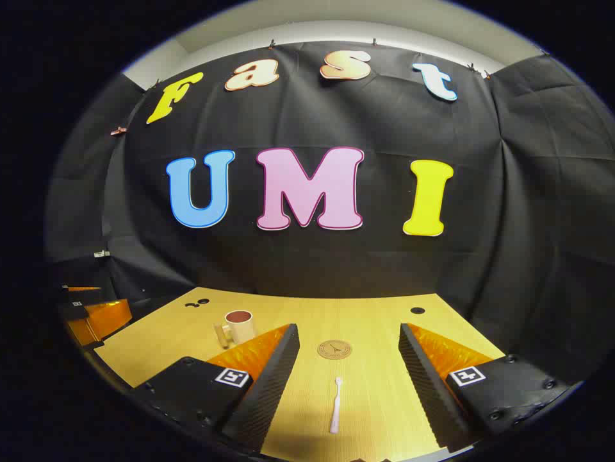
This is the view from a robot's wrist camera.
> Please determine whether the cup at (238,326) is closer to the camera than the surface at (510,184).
yes
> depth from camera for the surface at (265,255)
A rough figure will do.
30 in from the camera.
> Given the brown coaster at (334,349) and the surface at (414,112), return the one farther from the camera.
The surface at (414,112) is further.
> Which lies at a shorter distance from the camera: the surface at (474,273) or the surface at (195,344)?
Should be the surface at (195,344).
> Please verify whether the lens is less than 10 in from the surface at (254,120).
no
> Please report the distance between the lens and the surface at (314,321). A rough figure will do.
Maybe 24 in.
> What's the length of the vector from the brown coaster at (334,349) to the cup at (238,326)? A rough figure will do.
Around 10 in, point to point.
